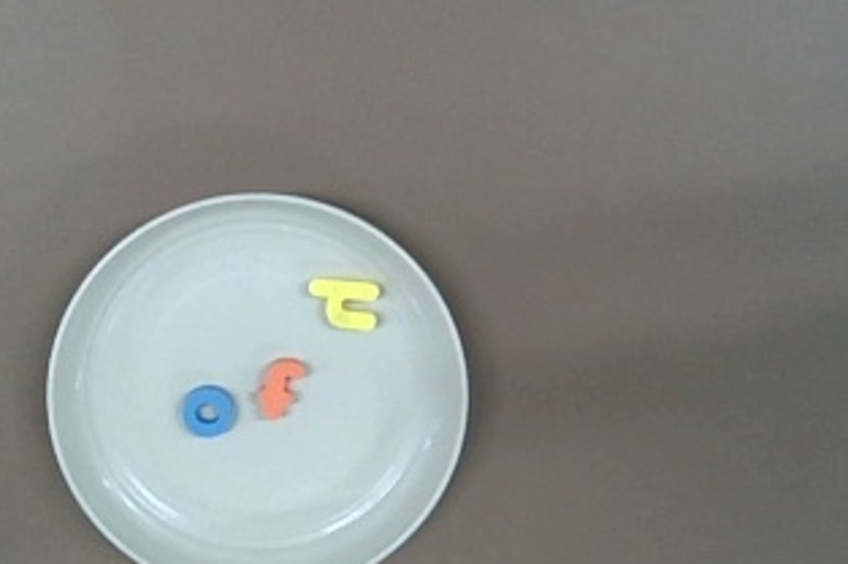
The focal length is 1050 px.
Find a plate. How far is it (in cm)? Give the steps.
Pixel: (256, 370)
Edges: (112, 250), (403, 542)
Apparent size = sqrt((403 - 112)^2 + (542 - 250)^2) = 412 px
Physical size: about 19.8 cm
Depth = focal length * physical size / apparent size = 1050 * 19.8 / 412 = 50.5 cm
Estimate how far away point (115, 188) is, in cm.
50.3
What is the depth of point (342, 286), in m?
0.503
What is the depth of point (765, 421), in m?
0.525
